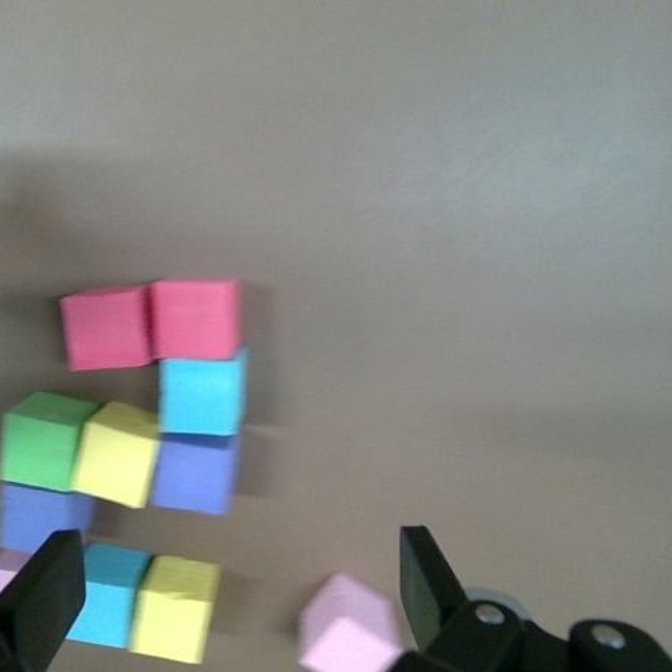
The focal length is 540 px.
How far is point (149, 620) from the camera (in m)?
0.476
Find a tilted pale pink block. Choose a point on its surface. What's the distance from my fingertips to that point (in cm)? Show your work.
Where the fingertips would meet: at (243, 535), depth ~ 16.4 cm
Tilted pale pink block: at (346, 632), depth ~ 46.4 cm
Ahead = object depth - fingertip depth = 46.4 - 16.4 = 30.0 cm
Right of the fingertips ~ 6.9 cm
Down from the fingertips ~ 19.4 cm
Total distance = sqrt(ahead**2 + right**2 + down**2) = sqrt(30.0**2 + 6.9**2 + 19.4**2) = 36.4 cm
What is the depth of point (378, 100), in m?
0.438
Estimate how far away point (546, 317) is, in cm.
46.4
